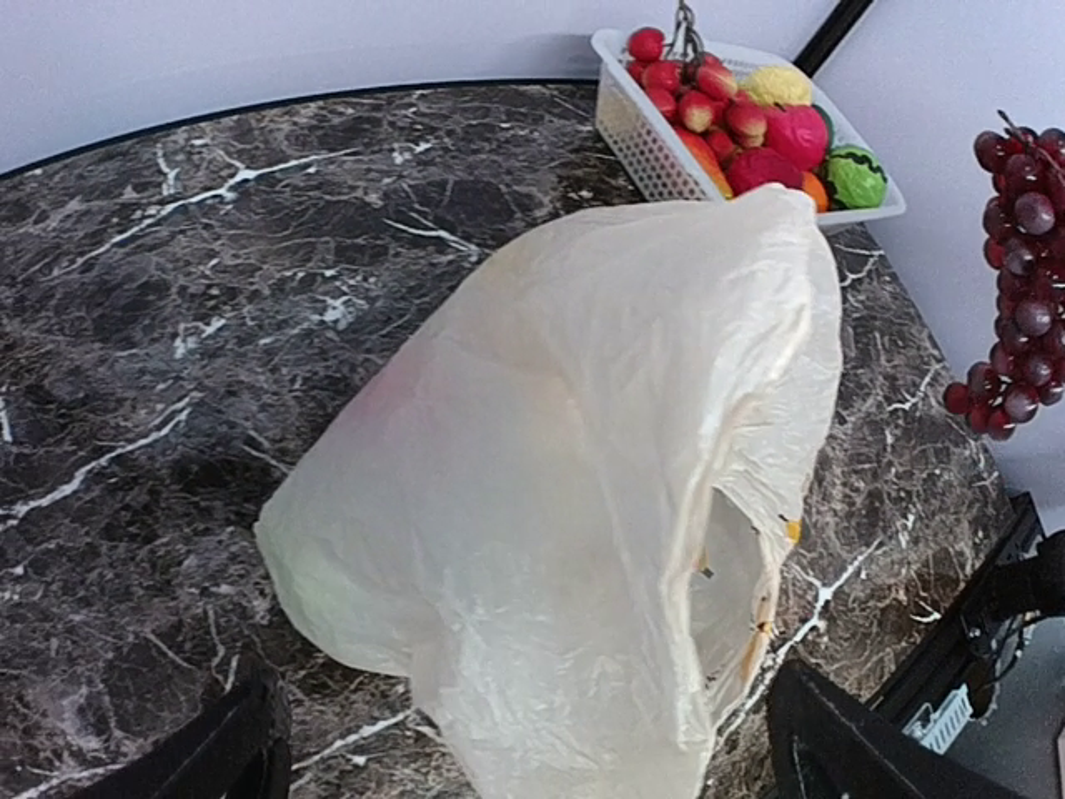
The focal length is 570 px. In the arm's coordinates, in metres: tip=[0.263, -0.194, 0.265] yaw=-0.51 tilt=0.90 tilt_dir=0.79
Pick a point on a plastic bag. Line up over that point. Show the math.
Plastic bag: pixel (601, 428)
Spot straight below the gripper: (438, 680)
Gap right in the picture ≈ 0.042 m
Gap up in the picture ≈ 0.079 m
Picture right, in the arm's axes = (cos(yaw), sin(yaw)) = (cos(-0.51), sin(-0.51)) = (0.873, -0.488)
Picture up, in the arm's axes = (-sin(yaw), cos(yaw)) = (0.488, 0.873)
Move = gap right · picture right + gap up · picture up = 0.042 · (0.873, -0.488) + 0.079 · (0.488, 0.873) = (0.075, 0.048) m
Target = tip + move = (0.263, -0.194) + (0.075, 0.048) = (0.338, -0.146) m
Length of the move = √(0.075² + 0.048²) = 0.089 m
Lined up before moving (within 0.02 m)? 0.089 ≥ 0.02, so no
